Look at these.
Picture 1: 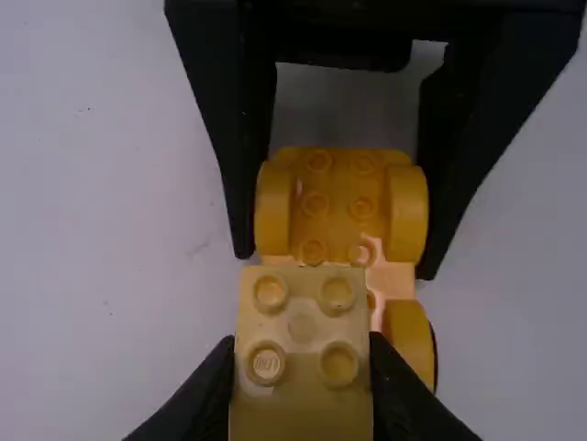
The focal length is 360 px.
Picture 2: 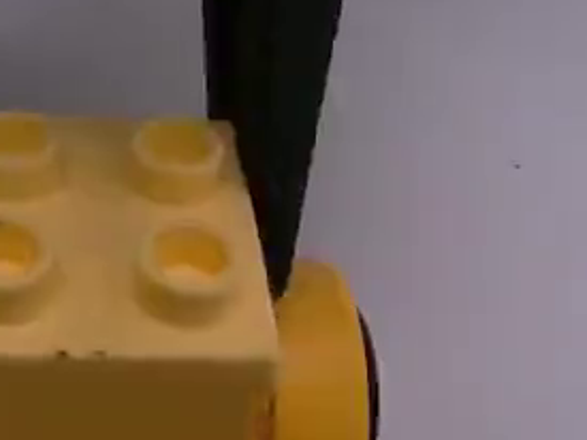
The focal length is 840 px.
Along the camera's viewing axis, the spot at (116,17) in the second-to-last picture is 0.18 meters out.
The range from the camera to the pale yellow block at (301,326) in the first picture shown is 0.09 meters.
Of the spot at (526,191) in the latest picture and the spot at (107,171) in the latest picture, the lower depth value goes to the spot at (107,171) in the latest picture.
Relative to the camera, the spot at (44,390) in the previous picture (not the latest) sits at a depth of 0.13 meters.
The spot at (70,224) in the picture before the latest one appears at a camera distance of 0.15 meters.
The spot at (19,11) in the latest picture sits 0.20 meters from the camera.
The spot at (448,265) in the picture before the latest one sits 0.14 meters from the camera.
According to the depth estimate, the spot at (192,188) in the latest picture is 0.08 meters from the camera.
